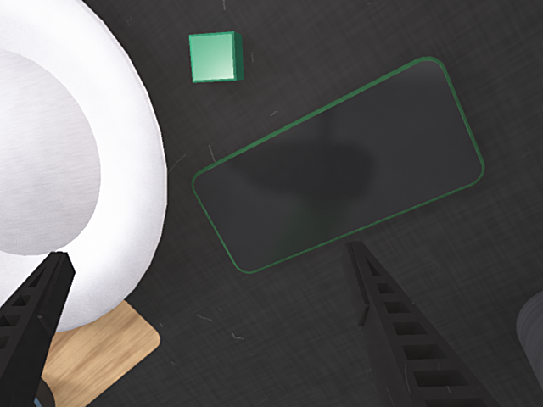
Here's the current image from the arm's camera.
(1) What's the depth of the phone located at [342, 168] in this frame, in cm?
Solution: 24.6cm
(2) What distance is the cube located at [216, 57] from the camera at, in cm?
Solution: 22.0cm
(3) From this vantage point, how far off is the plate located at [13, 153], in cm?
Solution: 27.3cm
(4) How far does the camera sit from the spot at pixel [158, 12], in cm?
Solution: 23.9cm
